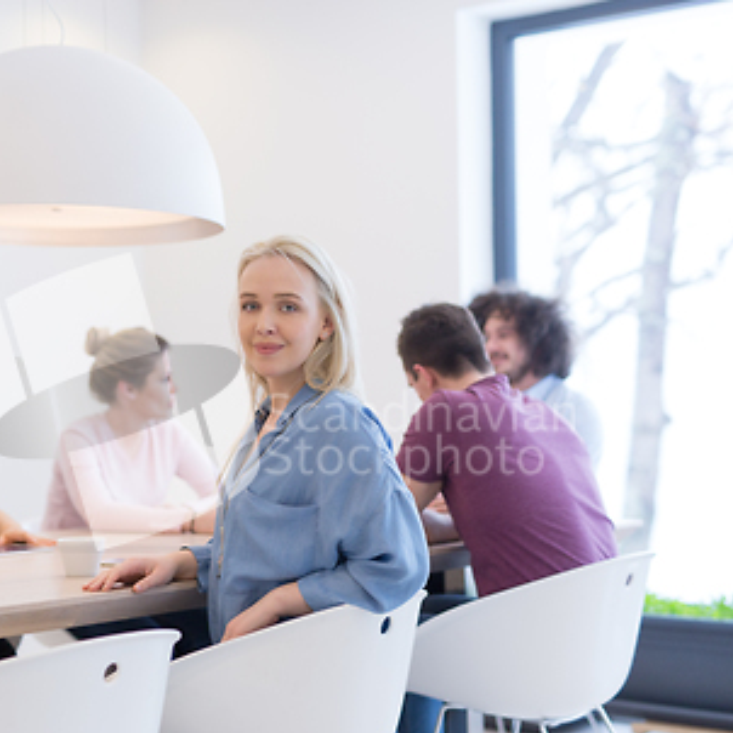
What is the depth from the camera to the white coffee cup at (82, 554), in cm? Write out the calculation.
Edge pixels: (57, 547), (101, 547)
True size parallel to the image plane: about 7.2 cm
Apparent size = 101 - 57 = 44 px
Focal length: about 1180 px
Depth = focal length * true size / apparent size = 1180 * 7.2 / 44 = 193.1 cm
